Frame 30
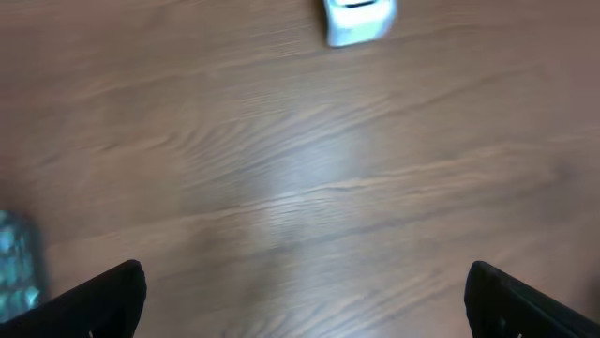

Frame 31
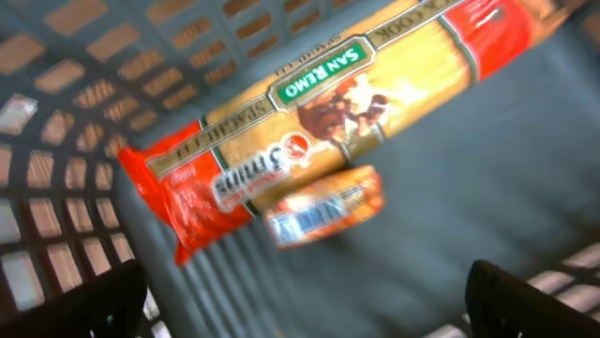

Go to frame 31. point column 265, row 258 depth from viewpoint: 233 mm
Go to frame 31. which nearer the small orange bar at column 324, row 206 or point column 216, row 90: the small orange bar at column 324, row 206
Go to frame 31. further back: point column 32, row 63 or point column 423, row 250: point column 423, row 250
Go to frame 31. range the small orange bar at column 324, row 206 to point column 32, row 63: 170 mm
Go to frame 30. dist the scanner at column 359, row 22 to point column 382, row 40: 80 mm
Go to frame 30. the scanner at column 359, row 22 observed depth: 440 mm
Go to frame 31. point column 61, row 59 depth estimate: 157 mm
